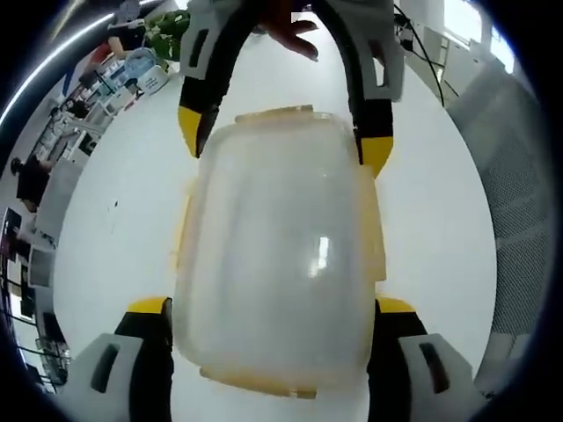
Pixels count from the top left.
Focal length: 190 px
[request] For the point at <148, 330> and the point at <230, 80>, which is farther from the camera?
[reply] The point at <230, 80>
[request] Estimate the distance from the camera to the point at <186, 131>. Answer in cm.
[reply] 11.6 cm
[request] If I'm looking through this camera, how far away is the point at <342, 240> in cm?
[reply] 16.8 cm
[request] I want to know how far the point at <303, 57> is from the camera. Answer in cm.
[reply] 30.9 cm
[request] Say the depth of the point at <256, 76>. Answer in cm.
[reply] 30.2 cm
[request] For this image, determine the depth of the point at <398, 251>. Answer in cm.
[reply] 13.6 cm
